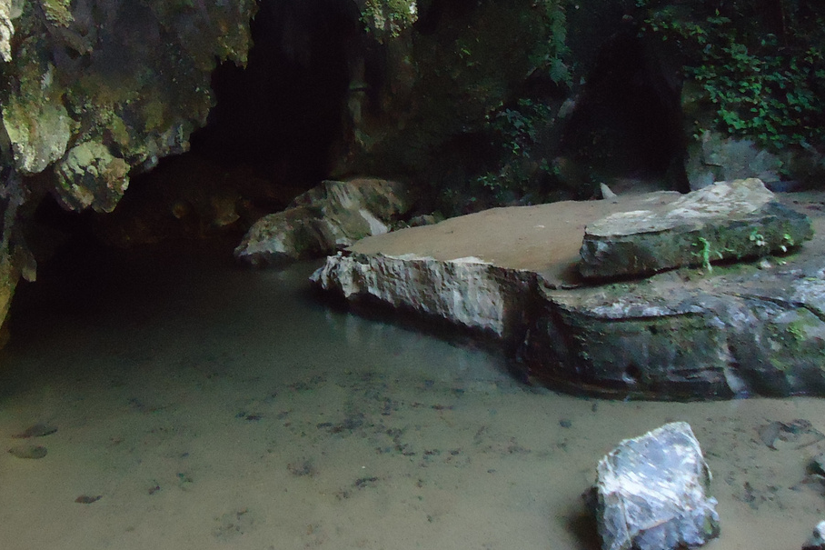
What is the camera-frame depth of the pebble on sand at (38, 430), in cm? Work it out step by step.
Edge pixels: (14, 435), (57, 431)
Actual size across the line of sight: about 28.8 cm
Size in pixels = sqrt((57 - 14)^2 + (435 - 431)^2) = 43 px
Focal length: about 680 px
Depth = focal length * actual size / size in pixels = 680 * 28.8 / 43 = 455.4 cm
